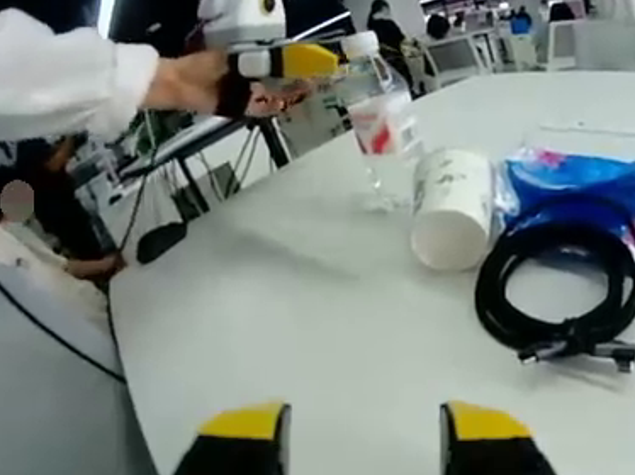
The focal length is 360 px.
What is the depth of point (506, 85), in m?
0.803
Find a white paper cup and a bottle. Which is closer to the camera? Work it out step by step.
White paper cup: pixel (454, 180), depth ~ 23.9 cm
Bottle: pixel (374, 92), depth ~ 29.2 cm
Compare the depths: 23.9 < 29.2
Answer: white paper cup
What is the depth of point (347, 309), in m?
0.251
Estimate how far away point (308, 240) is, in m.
0.368
